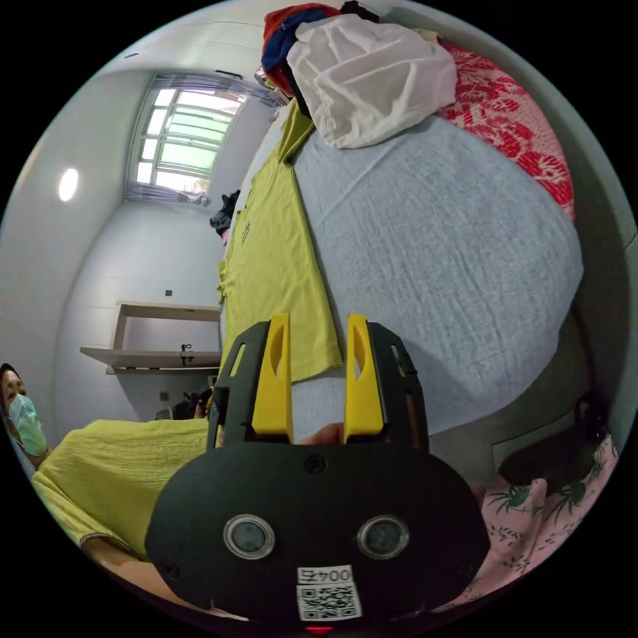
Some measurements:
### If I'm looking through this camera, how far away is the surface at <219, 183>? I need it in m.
2.639 m.

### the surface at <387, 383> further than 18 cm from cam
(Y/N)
N.

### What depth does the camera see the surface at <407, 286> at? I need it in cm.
13.6 cm.

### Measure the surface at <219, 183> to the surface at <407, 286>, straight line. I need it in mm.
4144 mm.

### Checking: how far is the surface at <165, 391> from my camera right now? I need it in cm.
161.5 cm.

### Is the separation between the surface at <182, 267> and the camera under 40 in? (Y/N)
N.

